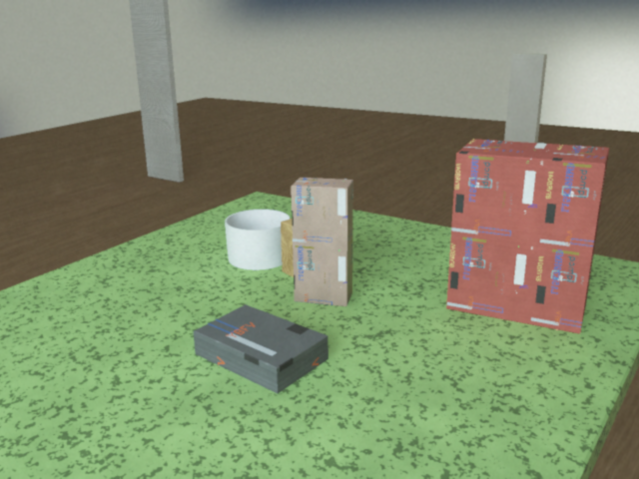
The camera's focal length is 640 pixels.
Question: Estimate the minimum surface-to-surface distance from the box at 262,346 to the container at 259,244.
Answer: Roughly 0.142 m

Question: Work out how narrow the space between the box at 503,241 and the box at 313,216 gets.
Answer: Roughly 0.099 m

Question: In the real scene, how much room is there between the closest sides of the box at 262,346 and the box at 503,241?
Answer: Roughly 0.157 m

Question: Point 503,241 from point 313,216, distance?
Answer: Roughly 0.183 m

